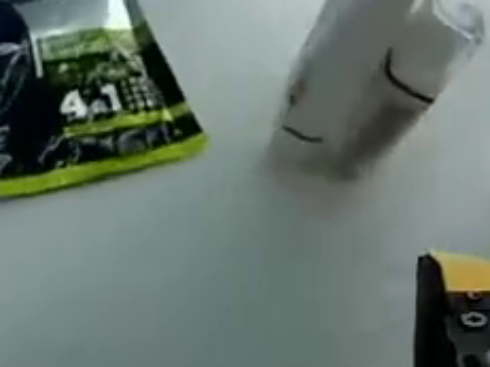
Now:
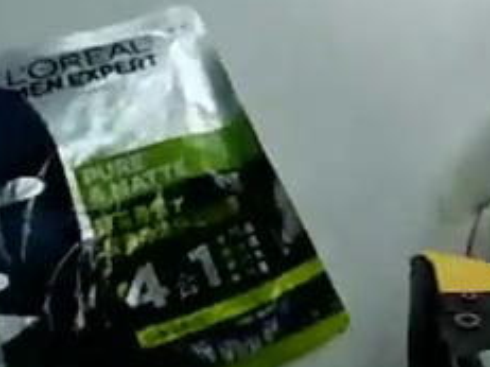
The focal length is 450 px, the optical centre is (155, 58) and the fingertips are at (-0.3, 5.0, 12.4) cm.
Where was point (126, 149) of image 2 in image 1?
[70, 32]
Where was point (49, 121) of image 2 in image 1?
[25, 17]
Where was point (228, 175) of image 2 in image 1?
[130, 50]
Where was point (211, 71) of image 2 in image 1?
out of view
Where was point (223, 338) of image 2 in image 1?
[119, 137]
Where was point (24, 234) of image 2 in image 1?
[2, 72]
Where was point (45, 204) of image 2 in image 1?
[18, 58]
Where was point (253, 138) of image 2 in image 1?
[150, 36]
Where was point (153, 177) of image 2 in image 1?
[84, 47]
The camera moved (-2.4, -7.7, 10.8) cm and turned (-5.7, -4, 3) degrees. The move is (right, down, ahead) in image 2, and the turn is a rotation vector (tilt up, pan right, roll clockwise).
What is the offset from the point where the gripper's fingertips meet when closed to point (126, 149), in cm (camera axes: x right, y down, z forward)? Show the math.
Match in image 1: (70, 32)
Lens distortion: small
Without the rotation = (70, 32) rotated by (5.7, 4, -3) degrees = (99, -9)
Shift in y = -9 - 149 = -158 px
Pixels from centre = -9 - 58 = -67 px
Depth = (focal length * move down - pixels from centre * move ahead) / shift = (450 * (-7.7) - (-67) * 10.8) / (-158) = (-3465 - (-723.6)) / (-158) = -2741.4 / (-158) = 17.4 cm
Right of the camera = (x - centre x) * depth / focal length = (126 - 155) * 17.4 / 450 = -1.1 cm
Down from the camera = (y - centre y) * depth / focal length = (149 - 58) * 17.4 / 450 = 3.5 cm
Offset = (right, down, depth) - fingertips = (-1.1, 3.5, 17.4) - (-0.3, 5.0, 12.4) = (-0.8, -1.5, 5.0) cm
Between the fingers? no
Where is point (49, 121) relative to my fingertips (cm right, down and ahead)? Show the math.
Match in image 1: (25, 17)
Lens distortion: small
Without the rotation = (25, 17) rotated by (5.7, 4, -3) degrees = (54, -21)
Shift in y = -21 - 121 = -142 px
Pixels from centre = -21 - 58 = -79 px
Depth = (focal length * move down - pixels from centre * move ahead) / shift = (450 * (-7.7) - (-79) * 10.8) / (-142) = (-3465 - (-853.2)) / (-142) = -2611.8 / (-142) = 18.4 cm
Right of the camera = (x - centre x) * depth / focal length = (49 - 155) * 18.4 / 450 = -4.3 cm
Down from the camera = (y - centre y) * depth / focal length = (121 - 58) * 18.4 / 450 = 2.6 cm
Offset = (right, down, depth) - fingertips = (-4.3, 2.6, 18.4) - (-0.3, 5.0, 12.4) = (-4.0, -2.4, 6.0) cm
Between the fingers? no
